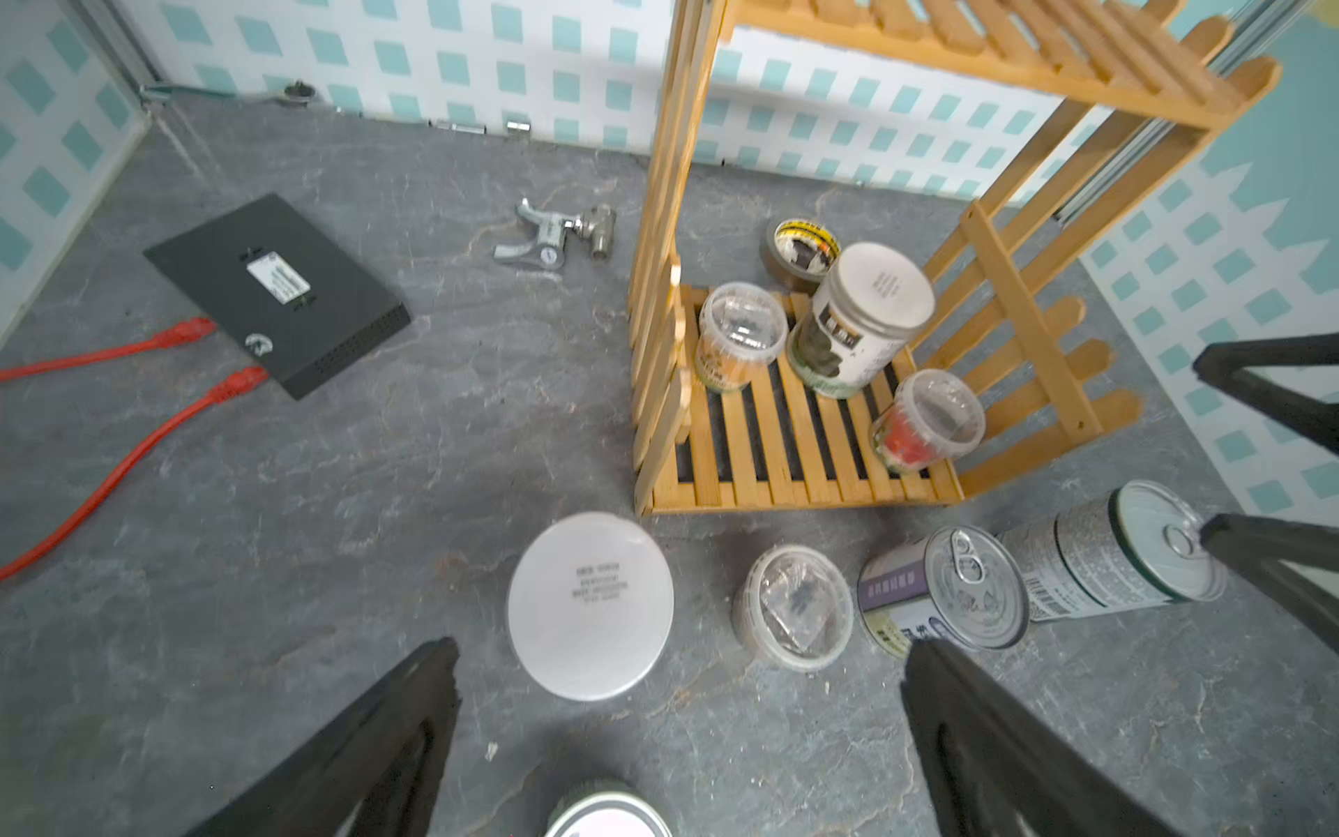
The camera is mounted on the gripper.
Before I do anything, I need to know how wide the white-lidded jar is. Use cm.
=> 8.2 centimetres
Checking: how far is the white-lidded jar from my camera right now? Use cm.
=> 23.1 centimetres
